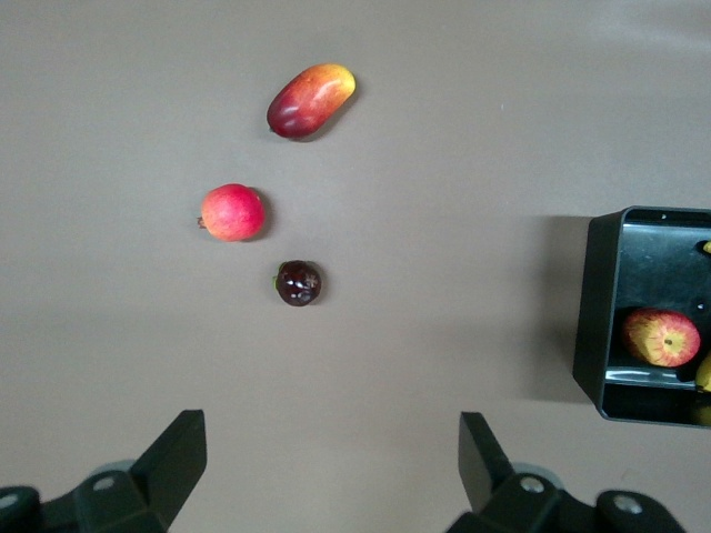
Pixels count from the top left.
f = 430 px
What is the depth value of the spot at (406, 355) in cm?
60.4 centimeters
How much distance separates the camera from the apple at (661, 337) in cm?
50.2 centimeters
Checking: how far is the box wall at (594, 311) from my camera right now in cm?
51.9 centimeters
How much distance separates the camera from the spot at (207, 245) in cm?
61.6 centimeters
Measured from the camera, is the spot at (682, 107) farther than the spot at (78, 171)?
No
What's the distance from my viewpoint to the spot at (34, 241) in cm?
64.0 centimeters
how far is the box wall at (594, 311) from the apple at (661, 337) in real life
Use cm.
7.8 centimeters
Work out how far the spot at (371, 242) is from the camera's viewpoint. Use cm.
59.2 centimeters
